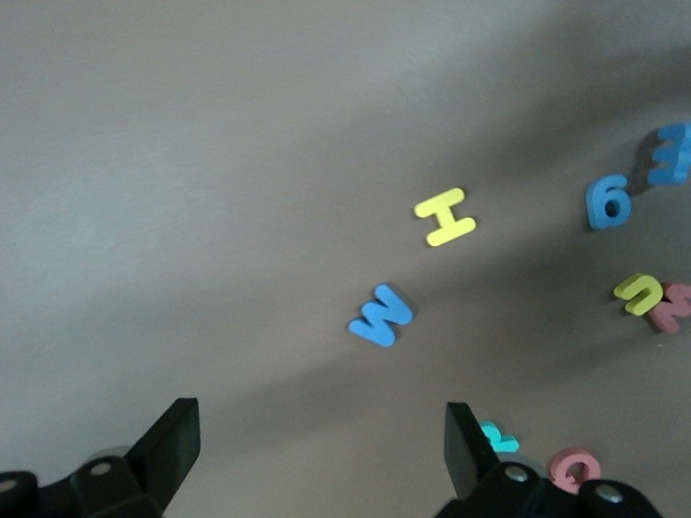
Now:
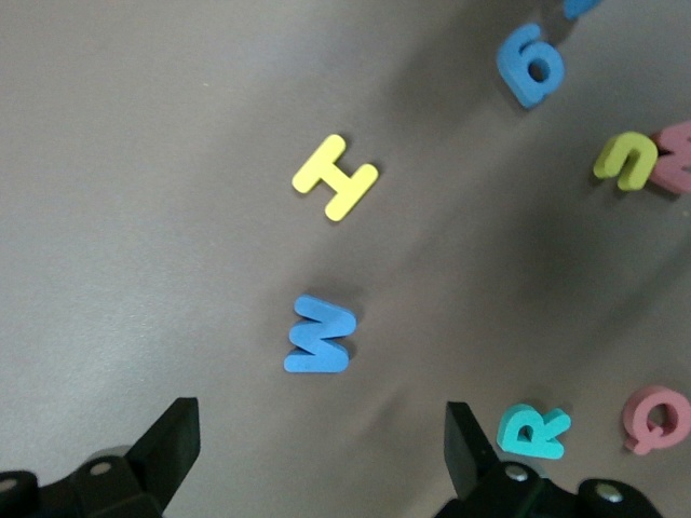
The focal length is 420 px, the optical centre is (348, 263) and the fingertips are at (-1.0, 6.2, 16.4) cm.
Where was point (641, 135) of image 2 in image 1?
[656, 281]
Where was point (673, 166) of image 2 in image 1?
[667, 311]
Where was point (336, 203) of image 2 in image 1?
[437, 234]
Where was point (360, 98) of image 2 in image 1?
[487, 171]
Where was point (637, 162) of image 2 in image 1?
[645, 298]
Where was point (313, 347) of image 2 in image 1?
[375, 322]
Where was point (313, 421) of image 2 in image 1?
[347, 371]
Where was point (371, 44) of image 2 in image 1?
[511, 140]
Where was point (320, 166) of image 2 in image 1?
[439, 205]
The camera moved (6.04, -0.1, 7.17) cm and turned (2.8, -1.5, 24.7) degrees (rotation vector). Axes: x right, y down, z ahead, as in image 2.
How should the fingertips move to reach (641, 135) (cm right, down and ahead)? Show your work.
Same point in image 1: (656, 281)
Lens distortion: small
With the camera's turn undone = (656, 281) rotated by (-2.8, 1.5, -24.7) degrees = (655, 167)
Shift in y = 167 - 135 = 32 px
Pixels from centre = 167 - 263 = -96 px
Depth = (focal length × move down - pixels from centre × move ahead) / shift = (420 × (-0.1) - (-96) × 7.17) / 32 = (-42 - (-688.32)) / 32 = 646.32 / 32 = 20.2 cm
Right of the camera ≈ 14.3 cm
Down from the camera ≈ -6.2 cm
From the fingertips = (right, down, depth) - fingertips = (14.3, -6.2, 20.2) - (-1.0, 6.2, 16.4) = (15.3, -12.4, 3.8) cm
If I closed now, would that point be between the fingertips? no
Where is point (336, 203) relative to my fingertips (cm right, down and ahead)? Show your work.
Same point in image 1: (437, 234)
Lens distortion: small
With the camera's turn undone = (437, 234) rotated by (-2.8, 1.5, -24.7) degrees = (432, 217)
Shift in x = 432 - 336 = 96 px
Pixels from centre = 432 - 348 = 84 px
Depth = (focal length × move right - pixels from centre × move ahead) / shift = (420 × 6.04 - 84 × 7.17) / 96 = (2536.8 - 602.28) / 96 = 1934.52 / 96 = 20.2 cm
Right of the camera = (x - centre x) × depth / focal length = (336 - 348) × 20.2 / 420 = -0.6 cm
Down from the camera = (y - centre y) × depth / focal length = (203 - 263) × 20.2 / 420 = -2.9 cm
From the fingertips = (right, down, depth) - fingertips = (-0.6, -2.9, 20.2) - (-1.0, 6.2, 16.4) = (0.4, -9.1, 3.8) cm
If I closed now, would that point be between the fingertips? no
